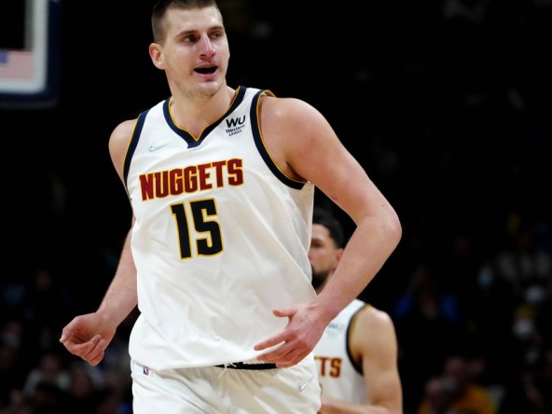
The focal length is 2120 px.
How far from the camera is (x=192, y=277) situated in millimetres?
8332

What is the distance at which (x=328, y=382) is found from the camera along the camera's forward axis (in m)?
12.1

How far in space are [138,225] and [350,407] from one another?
8.48ft

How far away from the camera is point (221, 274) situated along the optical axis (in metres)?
8.28

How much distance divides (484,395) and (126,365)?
170 inches

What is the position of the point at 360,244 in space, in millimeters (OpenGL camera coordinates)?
(312, -140, -7858)

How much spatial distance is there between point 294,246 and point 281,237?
0.28 ft

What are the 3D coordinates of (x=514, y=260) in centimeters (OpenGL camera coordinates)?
(271, -61, -2414)

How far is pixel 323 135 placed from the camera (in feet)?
27.0

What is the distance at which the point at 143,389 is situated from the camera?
8438mm

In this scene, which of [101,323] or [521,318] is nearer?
[101,323]

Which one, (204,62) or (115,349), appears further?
(115,349)

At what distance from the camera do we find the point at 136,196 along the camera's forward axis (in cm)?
877

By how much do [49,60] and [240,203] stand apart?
5895 mm

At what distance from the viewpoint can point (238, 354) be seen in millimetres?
8132

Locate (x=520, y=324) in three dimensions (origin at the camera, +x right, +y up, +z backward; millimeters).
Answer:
(2619, -1253, -22750)

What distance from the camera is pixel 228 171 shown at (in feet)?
27.5

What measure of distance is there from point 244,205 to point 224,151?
11.0 inches

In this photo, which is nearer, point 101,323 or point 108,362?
point 101,323

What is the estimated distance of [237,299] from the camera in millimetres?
8256

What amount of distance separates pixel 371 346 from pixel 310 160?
3838 millimetres
